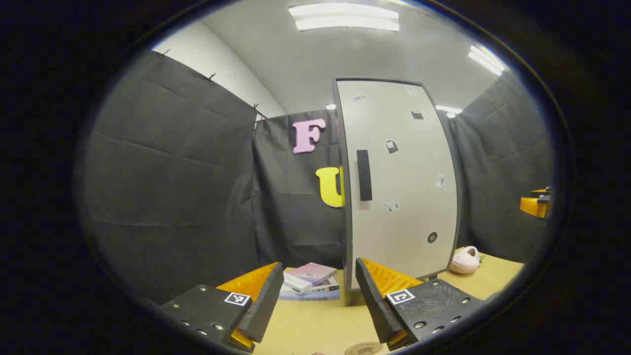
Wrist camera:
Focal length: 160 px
Camera distance of the surface at 187,206? Answer in a sentence.
Answer: The camera is separated from the surface at 187,206 by 24.2 in.
what is distance of the tall pale cabinet @ 404,187 to the camera
Answer in a sentence.
Answer: The photo places the tall pale cabinet @ 404,187 at a depth of 16.4 in.
I'd like the distance from the camera to the dark vertical handle @ 364,175. Answer in a sentence.
Answer: The distance between the lens and the dark vertical handle @ 364,175 is 17.0 in.
Determine whether the surface at 307,153 or the surface at 418,161 is closer to the camera. Answer in a sentence.
Answer: Of the surface at 418,161 and the surface at 307,153, the one nearer the lens is the surface at 418,161.
I'd like to know the distance between the tall pale cabinet @ 404,187 and the dark vertical handle @ 364,175. Answer in a sentence.
Answer: The tall pale cabinet @ 404,187 and the dark vertical handle @ 364,175 are 5.2 in apart.
Estimate depth: the surface at 287,140. Answer in a sentence.
Answer: Along the camera's viewing axis, the surface at 287,140 is 50.7 in out.
Determine whether the surface at 390,111 is positioned at a distance of less than 8 in from the camera. True or false?
Answer: False
